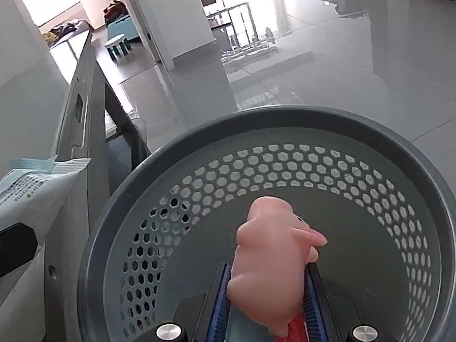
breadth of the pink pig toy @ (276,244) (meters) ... 0.026
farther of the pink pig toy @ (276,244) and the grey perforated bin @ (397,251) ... grey perforated bin
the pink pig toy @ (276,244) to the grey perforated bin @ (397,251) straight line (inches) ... 7.1
